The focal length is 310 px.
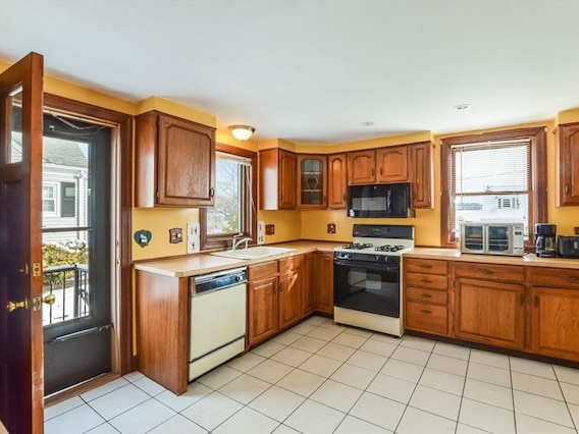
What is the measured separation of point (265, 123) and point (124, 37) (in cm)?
171

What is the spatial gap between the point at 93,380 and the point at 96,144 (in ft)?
6.13

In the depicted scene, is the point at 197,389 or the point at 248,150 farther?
the point at 248,150

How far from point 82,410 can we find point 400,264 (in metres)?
2.89

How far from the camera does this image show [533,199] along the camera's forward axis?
3232 millimetres

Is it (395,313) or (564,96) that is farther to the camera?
(395,313)

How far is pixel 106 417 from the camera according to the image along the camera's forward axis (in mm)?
2026

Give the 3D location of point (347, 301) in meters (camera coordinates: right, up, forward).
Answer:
(0.66, -0.96, 3.56)

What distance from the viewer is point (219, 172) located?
3.59m

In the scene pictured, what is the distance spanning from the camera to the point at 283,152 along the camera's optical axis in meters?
3.97

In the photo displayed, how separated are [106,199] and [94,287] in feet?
2.38

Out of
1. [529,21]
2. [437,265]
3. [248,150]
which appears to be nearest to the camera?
[529,21]

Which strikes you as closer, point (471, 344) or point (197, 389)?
point (197, 389)

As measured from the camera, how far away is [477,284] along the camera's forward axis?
295 centimetres

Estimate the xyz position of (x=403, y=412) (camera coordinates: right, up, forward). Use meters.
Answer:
(0.75, -1.29, 2.05)

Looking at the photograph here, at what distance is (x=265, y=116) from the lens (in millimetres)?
3038

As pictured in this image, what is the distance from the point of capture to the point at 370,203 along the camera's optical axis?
3.89m

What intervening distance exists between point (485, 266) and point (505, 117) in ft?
4.82

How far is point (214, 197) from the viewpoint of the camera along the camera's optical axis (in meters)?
3.00

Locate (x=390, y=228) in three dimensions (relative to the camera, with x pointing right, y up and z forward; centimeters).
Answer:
(126, -15, 387)

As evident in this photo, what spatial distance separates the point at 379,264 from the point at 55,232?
9.49 ft

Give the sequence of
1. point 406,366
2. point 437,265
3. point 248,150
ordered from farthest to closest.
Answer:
point 248,150 → point 437,265 → point 406,366

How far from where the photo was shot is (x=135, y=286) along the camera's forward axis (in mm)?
2626
